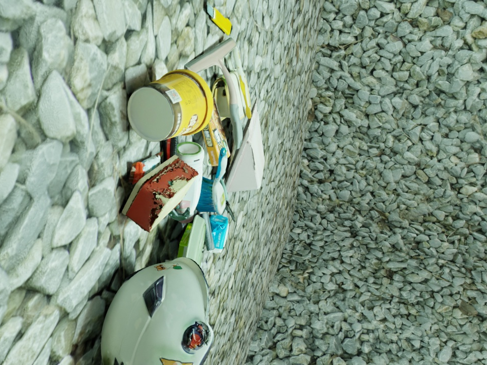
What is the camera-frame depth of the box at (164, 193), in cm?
87.9
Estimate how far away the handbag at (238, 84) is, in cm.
120.3
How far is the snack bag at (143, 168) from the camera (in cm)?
86.5
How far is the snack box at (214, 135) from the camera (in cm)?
112.1
